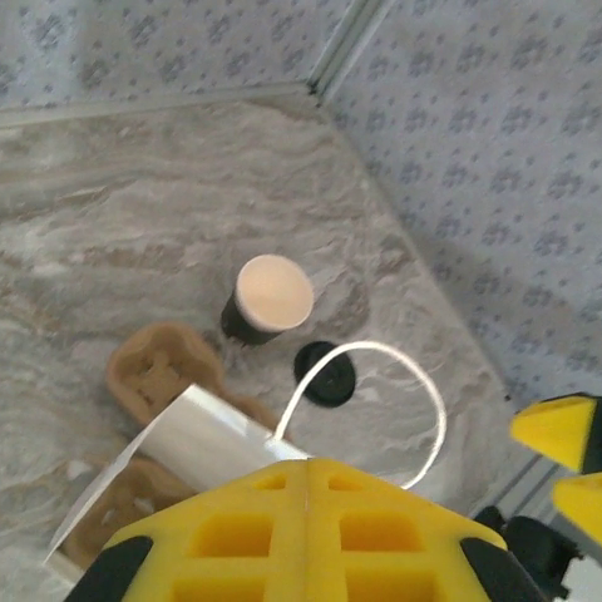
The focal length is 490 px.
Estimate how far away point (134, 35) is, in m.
0.626
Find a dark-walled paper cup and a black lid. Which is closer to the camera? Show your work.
Dark-walled paper cup: at (271, 301), depth: about 52.6 cm
Black lid: at (332, 388), depth: about 62.9 cm
Comparison: 52.6 < 62.9
Closer: dark-walled paper cup
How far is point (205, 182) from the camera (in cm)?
69.4
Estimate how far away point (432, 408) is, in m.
0.701
